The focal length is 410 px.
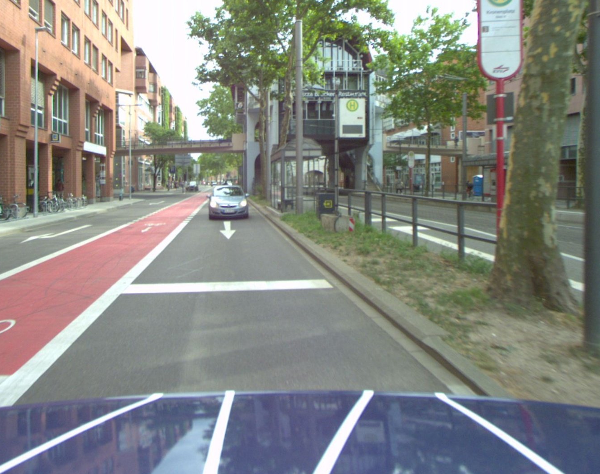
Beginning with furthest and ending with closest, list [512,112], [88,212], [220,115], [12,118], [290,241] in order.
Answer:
1. [220,115]
2. [88,212]
3. [12,118]
4. [290,241]
5. [512,112]

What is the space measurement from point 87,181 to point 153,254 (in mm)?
21662

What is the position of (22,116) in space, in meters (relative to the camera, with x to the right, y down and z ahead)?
(-12.33, -5.21, 15.85)

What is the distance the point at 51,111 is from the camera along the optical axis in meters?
19.7

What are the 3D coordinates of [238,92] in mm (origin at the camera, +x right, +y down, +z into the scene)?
(-6944, -15752, 42954)

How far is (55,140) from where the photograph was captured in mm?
19797

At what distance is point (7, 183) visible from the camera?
1588 centimetres

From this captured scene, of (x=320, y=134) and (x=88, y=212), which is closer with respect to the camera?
(x=88, y=212)

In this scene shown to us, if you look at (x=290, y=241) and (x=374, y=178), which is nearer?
(x=290, y=241)

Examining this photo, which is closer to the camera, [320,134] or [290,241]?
[290,241]

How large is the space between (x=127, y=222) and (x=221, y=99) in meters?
47.9

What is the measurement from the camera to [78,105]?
22.7 metres

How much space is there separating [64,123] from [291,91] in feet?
45.2

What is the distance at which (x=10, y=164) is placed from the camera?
624 inches

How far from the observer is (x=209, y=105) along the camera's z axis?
2319 inches

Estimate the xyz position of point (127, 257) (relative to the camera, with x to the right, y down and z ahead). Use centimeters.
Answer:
(-407, 49, 911)

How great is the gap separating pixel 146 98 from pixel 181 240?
195 feet

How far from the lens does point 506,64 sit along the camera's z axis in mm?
5497

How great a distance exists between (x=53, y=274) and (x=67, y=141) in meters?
18.6

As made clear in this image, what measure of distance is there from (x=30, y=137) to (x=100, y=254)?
12.7 metres

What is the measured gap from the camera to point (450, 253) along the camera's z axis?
8.54 metres

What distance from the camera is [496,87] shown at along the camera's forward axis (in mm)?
5511

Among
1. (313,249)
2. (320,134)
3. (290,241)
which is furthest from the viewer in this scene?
(320,134)
